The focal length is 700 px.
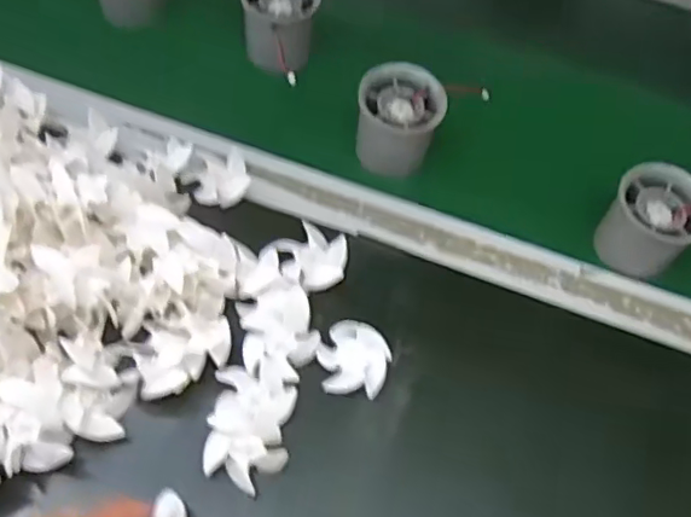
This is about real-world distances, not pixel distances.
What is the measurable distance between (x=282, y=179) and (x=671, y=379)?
0.274 meters

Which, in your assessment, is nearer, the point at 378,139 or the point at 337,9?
the point at 378,139

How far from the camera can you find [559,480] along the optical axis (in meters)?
0.423

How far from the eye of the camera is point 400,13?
0.737 meters

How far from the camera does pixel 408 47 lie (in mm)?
754

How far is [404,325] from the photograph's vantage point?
17.00 inches

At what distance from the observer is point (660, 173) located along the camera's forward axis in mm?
430

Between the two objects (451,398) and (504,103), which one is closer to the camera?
(451,398)

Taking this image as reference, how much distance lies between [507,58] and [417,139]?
0.357m

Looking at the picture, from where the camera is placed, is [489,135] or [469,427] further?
[489,135]

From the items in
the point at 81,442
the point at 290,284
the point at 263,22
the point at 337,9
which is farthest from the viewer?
the point at 337,9

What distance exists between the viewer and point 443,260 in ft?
1.449

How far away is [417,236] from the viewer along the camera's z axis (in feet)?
1.479

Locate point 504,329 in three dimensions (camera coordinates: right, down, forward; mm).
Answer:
(100, 45, 442)

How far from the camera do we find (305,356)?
1.295 feet

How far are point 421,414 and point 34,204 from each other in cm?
25.8

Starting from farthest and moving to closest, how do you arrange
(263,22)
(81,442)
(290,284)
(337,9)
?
(337,9), (263,22), (290,284), (81,442)

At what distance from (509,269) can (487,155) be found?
354mm

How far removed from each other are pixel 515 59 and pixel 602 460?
0.475m

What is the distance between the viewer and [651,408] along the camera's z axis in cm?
41.9

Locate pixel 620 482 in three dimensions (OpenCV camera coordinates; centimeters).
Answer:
(16.4, 13.3, 41.6)

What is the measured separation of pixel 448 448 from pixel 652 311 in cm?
15.4

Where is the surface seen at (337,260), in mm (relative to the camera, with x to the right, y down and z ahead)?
(-5, 1, 425)
